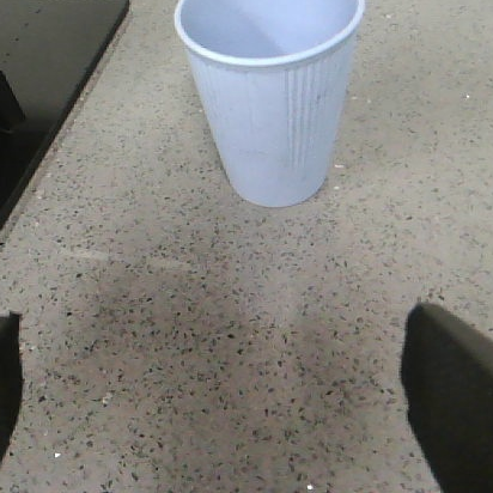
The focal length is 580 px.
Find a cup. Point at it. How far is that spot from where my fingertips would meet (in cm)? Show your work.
Where the fingertips would meet: at (218, 352), depth ≈ 11.7 cm
Cup: at (267, 25), depth ≈ 30.0 cm
Ahead = object depth - fingertip depth = 30.0 - 11.7 = 18.3 cm
Right of the fingertips ≈ 2.6 cm
Down from the fingertips ≈ -11.7 cm
Distance = √(ahead² + right² + down²) = √(18.3² + 2.6² + (-11.7)²) = 21.9 cm
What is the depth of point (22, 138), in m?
0.373
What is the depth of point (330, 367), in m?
0.257
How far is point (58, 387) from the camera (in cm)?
26.6
